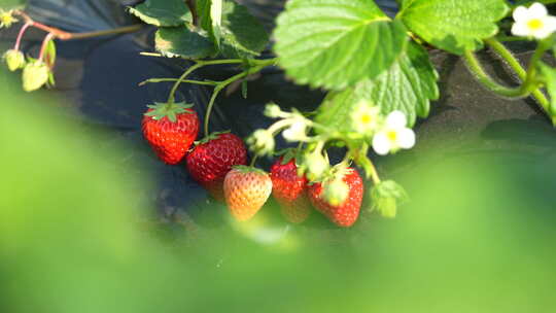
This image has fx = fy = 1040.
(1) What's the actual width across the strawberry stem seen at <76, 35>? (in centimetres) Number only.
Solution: 0.3
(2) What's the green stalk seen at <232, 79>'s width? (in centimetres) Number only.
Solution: 0.3
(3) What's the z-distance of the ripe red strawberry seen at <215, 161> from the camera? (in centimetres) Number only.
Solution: 53.9
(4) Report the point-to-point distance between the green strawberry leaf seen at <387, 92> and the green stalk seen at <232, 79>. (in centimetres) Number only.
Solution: 9.9
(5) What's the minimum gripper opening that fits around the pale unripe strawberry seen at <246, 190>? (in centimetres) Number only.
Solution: 2.7
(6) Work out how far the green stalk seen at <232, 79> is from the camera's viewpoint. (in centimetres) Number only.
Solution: 55.0
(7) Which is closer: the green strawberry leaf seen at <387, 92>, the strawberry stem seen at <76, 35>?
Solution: green strawberry leaf
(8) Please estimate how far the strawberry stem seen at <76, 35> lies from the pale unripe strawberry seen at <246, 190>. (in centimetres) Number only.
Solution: 19.0
